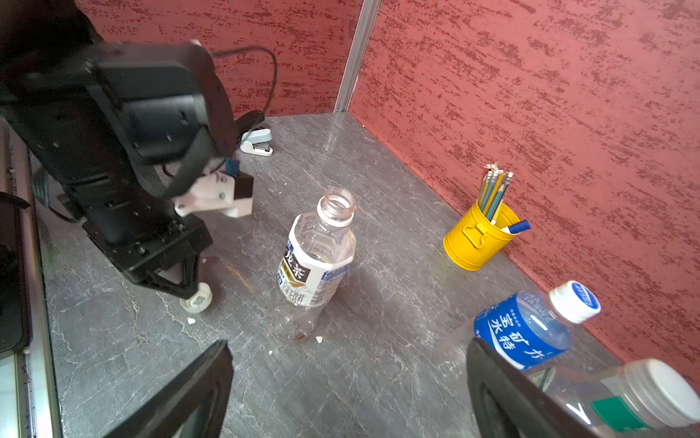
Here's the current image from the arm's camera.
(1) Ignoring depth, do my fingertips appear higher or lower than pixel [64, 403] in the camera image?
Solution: higher
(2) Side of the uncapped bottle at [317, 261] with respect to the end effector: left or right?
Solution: left
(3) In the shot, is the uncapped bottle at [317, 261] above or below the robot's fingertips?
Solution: above
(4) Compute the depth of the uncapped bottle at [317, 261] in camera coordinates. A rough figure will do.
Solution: 206 mm
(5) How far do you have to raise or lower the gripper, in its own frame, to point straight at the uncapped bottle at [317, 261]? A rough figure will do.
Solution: 37 mm down
